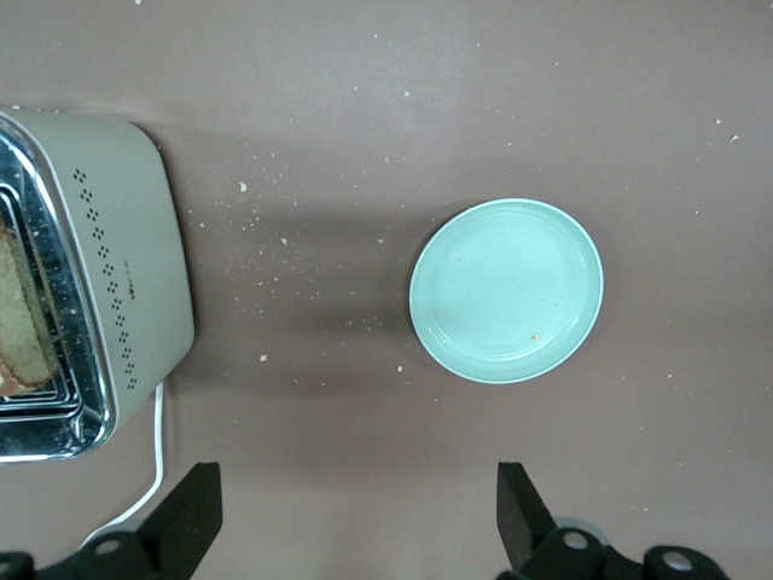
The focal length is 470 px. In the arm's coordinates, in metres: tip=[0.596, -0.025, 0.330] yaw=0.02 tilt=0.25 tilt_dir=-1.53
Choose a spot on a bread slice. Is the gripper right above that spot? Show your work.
Bread slice: at (28, 357)
Spot straight below the gripper: (377, 246)
Offset right in the picture: about -0.219 m
Offset up in the picture: about -0.018 m
Picture right, in the arm's axes = (cos(yaw), sin(yaw)) = (cos(0.02), sin(0.02)) = (1.000, 0.020)
Picture up, in the arm's axes = (-sin(yaw), cos(yaw)) = (-0.020, 1.000)
Move = offset right * picture right + offset up * picture up = -0.219 * (1.000, 0.020) + (-0.018) * (-0.020, 1.000) = (-0.219, -0.022) m
Target = tip + move = (0.596, -0.025) + (-0.219, -0.022) = (0.377, -0.047) m
Distance to move = sqrt((-0.219)^2 + (-0.022)^2) = 0.220 m
Lined up (within 0.02 m)? 0.220 >= 0.02, so no
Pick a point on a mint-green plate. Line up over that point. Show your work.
Mint-green plate: at (509, 278)
Spot straight below the gripper: (377, 246)
Offset right in the picture: about 0.137 m
Offset up in the picture: about -0.037 m
Picture right, in the arm's axes = (cos(yaw), sin(yaw)) = (cos(0.02), sin(0.02)) = (1.000, 0.020)
Picture up, in the arm's axes = (-sin(yaw), cos(yaw)) = (-0.020, 1.000)
Move = offset right * picture right + offset up * picture up = 0.137 * (1.000, 0.020) + (-0.037) * (-0.020, 1.000) = (0.138, -0.034) m
Target = tip + move = (0.596, -0.025) + (0.138, -0.034) = (0.734, -0.059) m
Distance to move = sqrt(0.138^2 + (-0.034)^2) = 0.142 m
Already lined up (within 0.02 m)? 0.142 >= 0.02, so no
